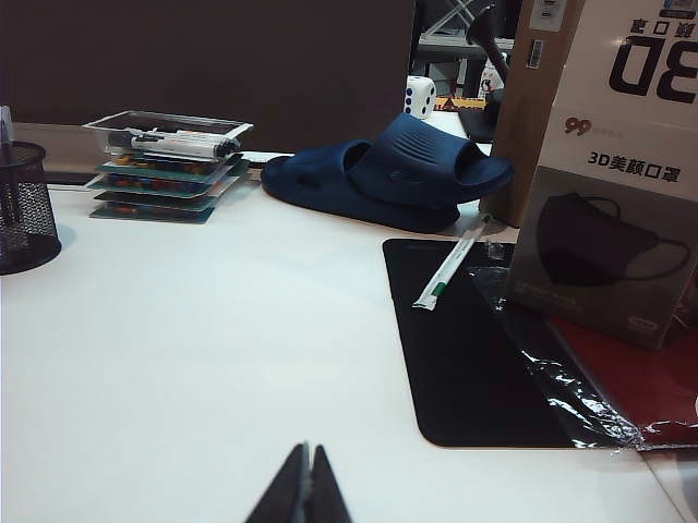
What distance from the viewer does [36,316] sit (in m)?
0.391

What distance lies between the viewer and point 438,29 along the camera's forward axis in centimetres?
392.5

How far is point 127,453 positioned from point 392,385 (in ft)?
0.554

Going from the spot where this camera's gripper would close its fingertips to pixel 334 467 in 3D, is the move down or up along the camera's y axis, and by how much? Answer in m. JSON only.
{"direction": "down", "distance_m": 0.081}

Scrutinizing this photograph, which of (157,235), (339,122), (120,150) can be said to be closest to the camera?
(157,235)

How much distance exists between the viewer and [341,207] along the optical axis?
0.603 m

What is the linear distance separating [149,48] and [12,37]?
0.605 ft

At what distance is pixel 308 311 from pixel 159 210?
0.262m

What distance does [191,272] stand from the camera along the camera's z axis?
1.528 ft

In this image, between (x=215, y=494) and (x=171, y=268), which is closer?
(x=215, y=494)

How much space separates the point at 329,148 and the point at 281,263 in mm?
211

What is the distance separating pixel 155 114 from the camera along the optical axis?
0.648 meters

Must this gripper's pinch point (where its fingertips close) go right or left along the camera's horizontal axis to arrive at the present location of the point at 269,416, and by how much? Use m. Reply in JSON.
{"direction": "left", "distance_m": 0.045}

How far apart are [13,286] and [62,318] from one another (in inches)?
3.06

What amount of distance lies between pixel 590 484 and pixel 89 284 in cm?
41.1

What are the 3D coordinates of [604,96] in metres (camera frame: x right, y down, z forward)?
(0.171, -0.112, 0.342)

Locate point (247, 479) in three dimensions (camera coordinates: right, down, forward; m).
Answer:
(-0.059, 0.120, 0.272)

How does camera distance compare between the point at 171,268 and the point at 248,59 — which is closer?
the point at 171,268

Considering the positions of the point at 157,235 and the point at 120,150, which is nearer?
the point at 157,235

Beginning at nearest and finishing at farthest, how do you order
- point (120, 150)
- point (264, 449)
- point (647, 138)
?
point (264, 449) < point (647, 138) < point (120, 150)

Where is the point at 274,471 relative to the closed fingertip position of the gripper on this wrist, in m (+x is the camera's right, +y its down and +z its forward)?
(-0.036, 0.081, 0.182)

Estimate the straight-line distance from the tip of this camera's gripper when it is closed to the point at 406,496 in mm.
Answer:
199

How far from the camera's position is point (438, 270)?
48.1 centimetres

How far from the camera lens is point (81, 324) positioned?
38.6 centimetres

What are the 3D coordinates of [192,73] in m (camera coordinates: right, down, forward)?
(-0.230, -0.264, 0.706)

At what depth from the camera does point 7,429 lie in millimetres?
291

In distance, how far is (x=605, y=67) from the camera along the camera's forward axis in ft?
1.106
